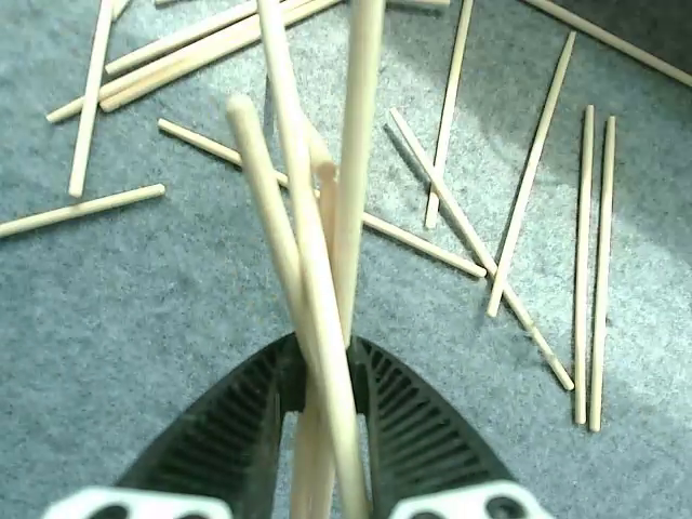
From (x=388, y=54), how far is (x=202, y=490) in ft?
0.85

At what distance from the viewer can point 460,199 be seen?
11.18 inches

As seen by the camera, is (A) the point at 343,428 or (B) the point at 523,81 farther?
(B) the point at 523,81

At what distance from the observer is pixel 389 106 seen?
27.9cm

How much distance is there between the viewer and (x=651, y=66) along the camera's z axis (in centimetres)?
31.8

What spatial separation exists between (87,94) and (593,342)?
30.8 cm

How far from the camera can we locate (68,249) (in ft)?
0.78

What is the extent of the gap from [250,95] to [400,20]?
0.10 m

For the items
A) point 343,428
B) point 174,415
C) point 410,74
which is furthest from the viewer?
point 410,74

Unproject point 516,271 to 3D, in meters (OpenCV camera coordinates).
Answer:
(0.094, 0.007, 0.288)

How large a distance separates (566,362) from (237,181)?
21.5 cm

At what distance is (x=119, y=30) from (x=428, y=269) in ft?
0.67

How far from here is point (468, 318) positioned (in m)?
0.28

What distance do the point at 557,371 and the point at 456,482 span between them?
0.745 feet

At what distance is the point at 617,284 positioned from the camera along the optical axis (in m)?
0.30

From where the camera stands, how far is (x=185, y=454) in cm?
8.5

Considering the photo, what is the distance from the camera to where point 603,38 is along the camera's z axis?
1.022 feet

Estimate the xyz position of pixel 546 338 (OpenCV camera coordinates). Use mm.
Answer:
(111, 46, 288)

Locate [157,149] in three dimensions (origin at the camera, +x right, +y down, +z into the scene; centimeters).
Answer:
(-10.2, -5.7, 25.0)

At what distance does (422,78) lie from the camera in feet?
0.93

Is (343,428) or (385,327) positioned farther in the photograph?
(385,327)

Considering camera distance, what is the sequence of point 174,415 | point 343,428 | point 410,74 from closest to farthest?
point 343,428, point 174,415, point 410,74
